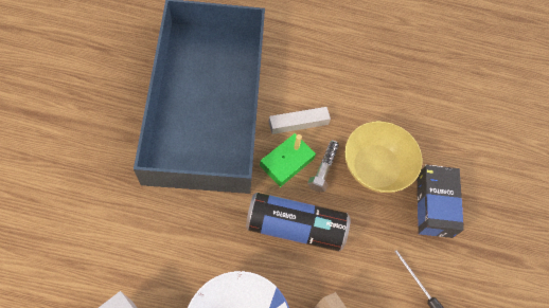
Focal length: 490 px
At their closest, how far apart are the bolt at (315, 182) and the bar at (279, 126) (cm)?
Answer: 3.5
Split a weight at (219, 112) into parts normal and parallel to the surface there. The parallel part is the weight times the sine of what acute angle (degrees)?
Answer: 0
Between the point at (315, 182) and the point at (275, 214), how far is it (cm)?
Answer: 8.7
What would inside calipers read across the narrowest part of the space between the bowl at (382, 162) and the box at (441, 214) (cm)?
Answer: 0.7
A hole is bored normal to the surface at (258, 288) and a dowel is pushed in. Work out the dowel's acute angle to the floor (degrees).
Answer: 28
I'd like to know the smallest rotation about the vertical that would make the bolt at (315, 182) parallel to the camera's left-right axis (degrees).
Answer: 67
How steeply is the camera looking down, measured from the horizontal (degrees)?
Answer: 64
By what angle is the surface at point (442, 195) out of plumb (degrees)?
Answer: 90
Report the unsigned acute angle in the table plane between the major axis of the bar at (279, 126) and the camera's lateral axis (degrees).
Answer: 13
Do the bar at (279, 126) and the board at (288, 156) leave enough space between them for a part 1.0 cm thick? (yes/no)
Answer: Yes
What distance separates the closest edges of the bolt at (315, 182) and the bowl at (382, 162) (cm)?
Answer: 1.7
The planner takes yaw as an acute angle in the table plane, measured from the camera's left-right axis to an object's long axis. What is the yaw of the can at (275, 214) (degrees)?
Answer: 12
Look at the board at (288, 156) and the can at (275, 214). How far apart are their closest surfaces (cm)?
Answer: 2.9
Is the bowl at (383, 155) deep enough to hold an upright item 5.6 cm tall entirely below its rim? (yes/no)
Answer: No
